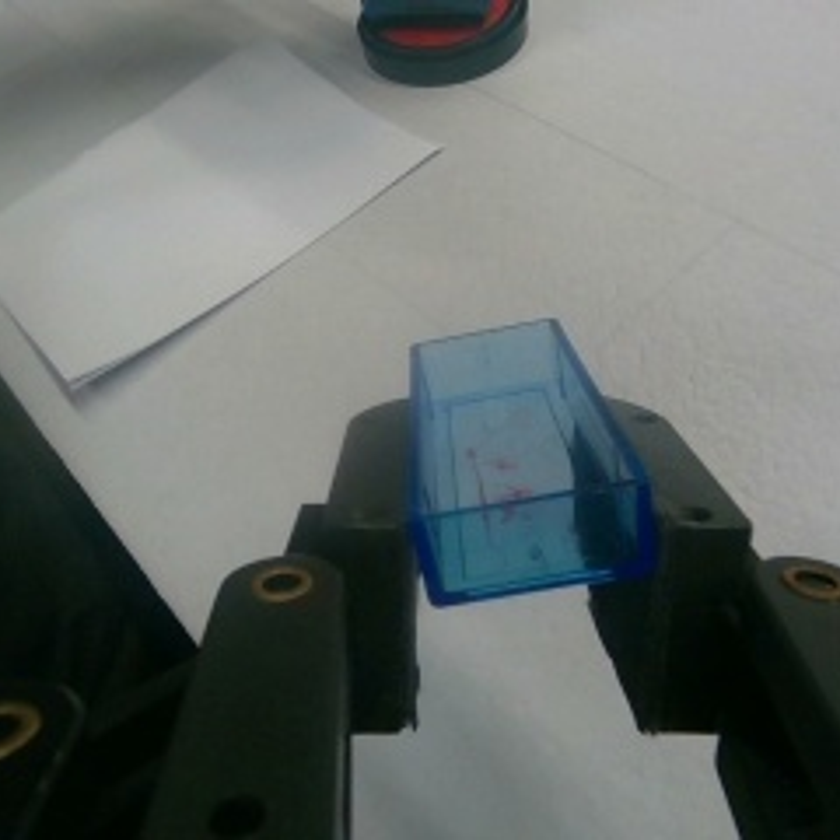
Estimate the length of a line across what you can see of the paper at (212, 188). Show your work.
Physical size ≈ 14.7 cm
Opposite edges: (18, 318), (347, 99)
Apparent size = sqrt((347 - 18)^2 + (318 - 99)^2) = 395 px
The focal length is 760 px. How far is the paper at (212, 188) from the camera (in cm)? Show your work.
Distance = focal length * physical size / apparent size = 760 * 14.7 / 395 = 28.3 cm
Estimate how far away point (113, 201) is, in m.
0.284
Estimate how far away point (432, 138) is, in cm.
28.1
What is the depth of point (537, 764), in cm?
16.4
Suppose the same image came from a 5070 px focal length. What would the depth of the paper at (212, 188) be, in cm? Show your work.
Distance = focal length * physical size / apparent size = 5070 * 14.7 / 395 = 188.7 cm
